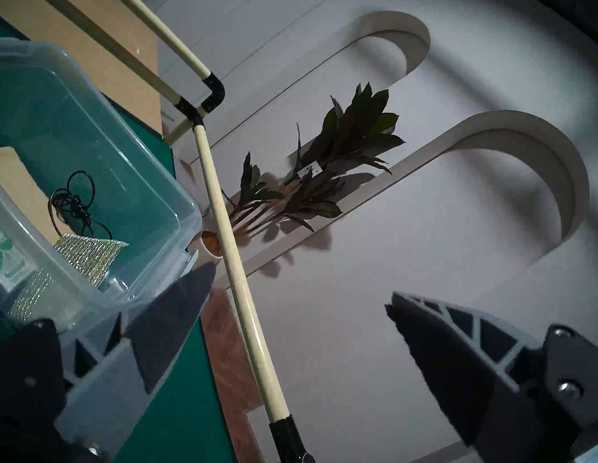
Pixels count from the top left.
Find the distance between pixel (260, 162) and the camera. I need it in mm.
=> 2267 mm from the camera.
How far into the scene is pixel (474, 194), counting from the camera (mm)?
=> Around 1508 mm.
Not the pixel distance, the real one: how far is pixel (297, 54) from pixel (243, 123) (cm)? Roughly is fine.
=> Best guess: 77 cm.
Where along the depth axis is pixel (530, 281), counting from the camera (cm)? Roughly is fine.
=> I'd estimate 113 cm.
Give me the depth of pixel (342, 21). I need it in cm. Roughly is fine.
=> The camera is 206 cm from pixel (342, 21).
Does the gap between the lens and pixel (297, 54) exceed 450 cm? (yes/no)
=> no
